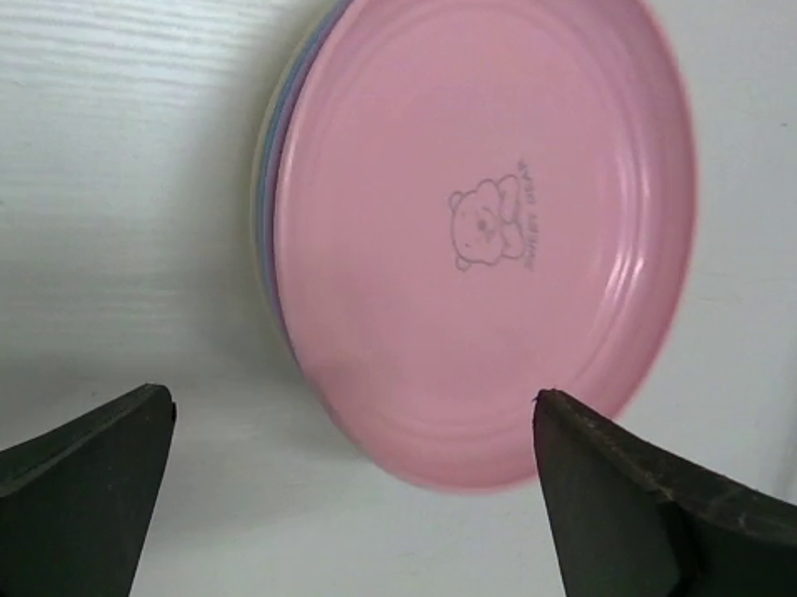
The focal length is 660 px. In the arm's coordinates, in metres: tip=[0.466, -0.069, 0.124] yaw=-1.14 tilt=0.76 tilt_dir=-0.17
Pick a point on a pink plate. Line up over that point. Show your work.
Pink plate: at (487, 207)
Where the gripper would land: (218, 302)
Offset right in the image ≈ 0.101 m
Offset up in the image ≈ 0.033 m
Image right, in the arm's axes = (cos(yaw), sin(yaw)) = (cos(-1.14), sin(-1.14)) = (0.418, -0.909)
Image up, in the arm's axes = (-sin(yaw), cos(yaw)) = (0.909, 0.418)
Move = offset right × image right + offset up × image up = 0.101 × (0.418, -0.909) + 0.033 × (0.909, 0.418) = (0.072, -0.078) m
Goal = tip + move = (0.466, -0.069) + (0.072, -0.078) = (0.538, -0.147) m
Distance to move = √(0.072² + (-0.078)²) = 0.106 m
Lined up already (within 0.02 m)? 0.106 ≥ 0.02, so no
